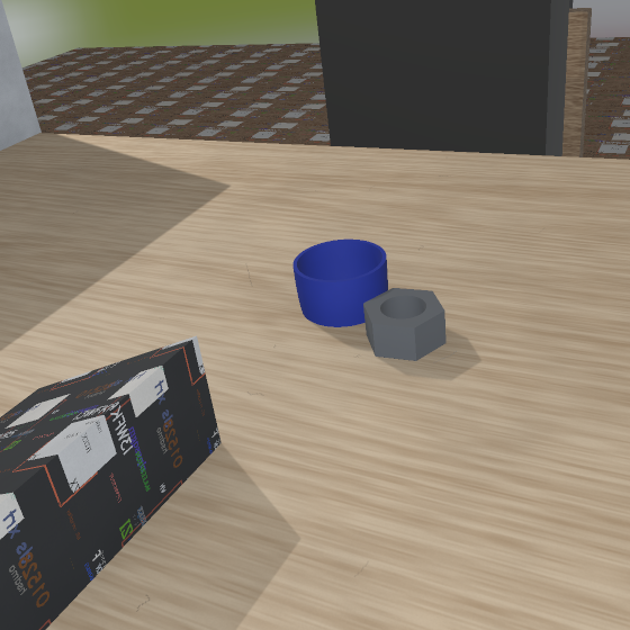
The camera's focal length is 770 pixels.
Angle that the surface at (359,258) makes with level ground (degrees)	89
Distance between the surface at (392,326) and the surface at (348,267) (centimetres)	8.9
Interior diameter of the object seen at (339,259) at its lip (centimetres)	4.9
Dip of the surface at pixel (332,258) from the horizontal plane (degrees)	89
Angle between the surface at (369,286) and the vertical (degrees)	1
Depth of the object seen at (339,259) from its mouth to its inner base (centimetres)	2.6
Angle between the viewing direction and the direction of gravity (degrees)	60
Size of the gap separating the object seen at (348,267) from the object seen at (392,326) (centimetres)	0.9
